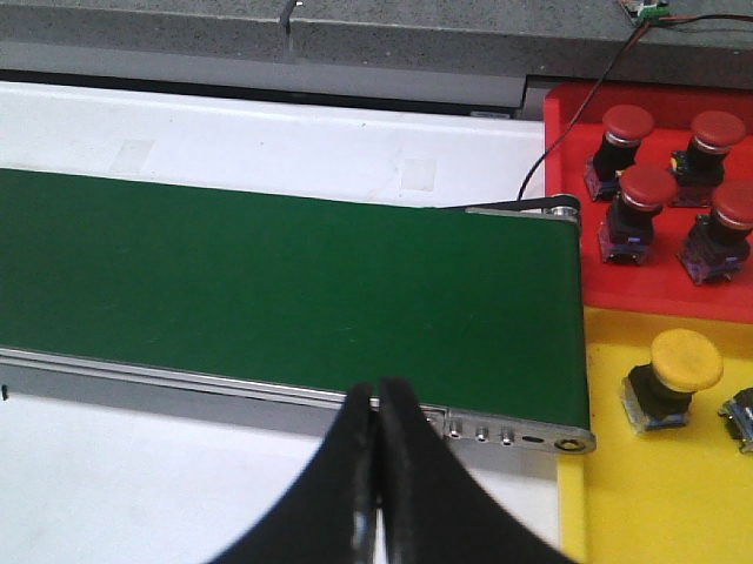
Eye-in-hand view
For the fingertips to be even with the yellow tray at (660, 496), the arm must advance 0.185 m.
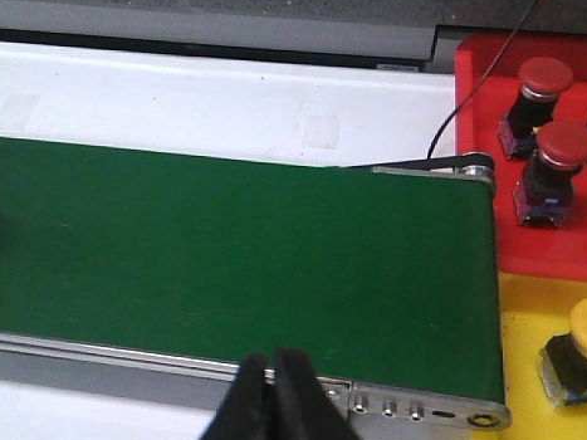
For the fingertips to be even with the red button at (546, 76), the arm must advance 0.358 m.
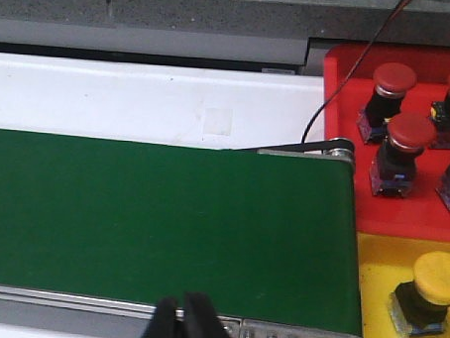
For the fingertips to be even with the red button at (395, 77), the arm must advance 0.358 m.
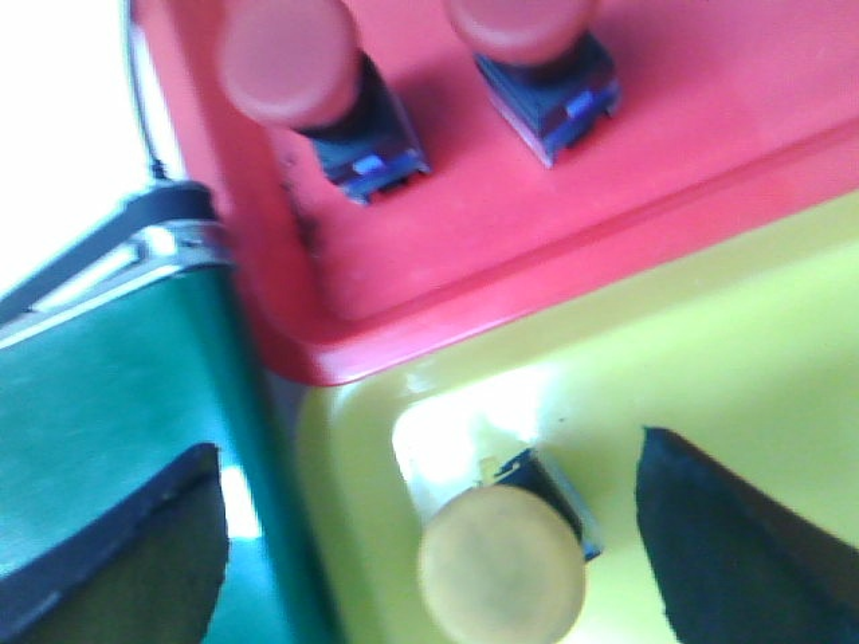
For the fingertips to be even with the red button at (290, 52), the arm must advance 0.084 m.
